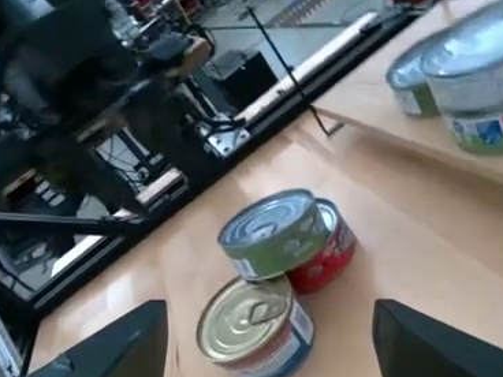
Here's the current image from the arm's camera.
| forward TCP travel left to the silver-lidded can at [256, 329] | 18.0 cm |
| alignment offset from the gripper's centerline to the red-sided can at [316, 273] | right by 5.7 cm, then down by 9.6 cm |
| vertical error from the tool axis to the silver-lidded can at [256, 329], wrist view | down by 11.6 cm |
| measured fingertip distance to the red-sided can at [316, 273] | 25.8 cm |
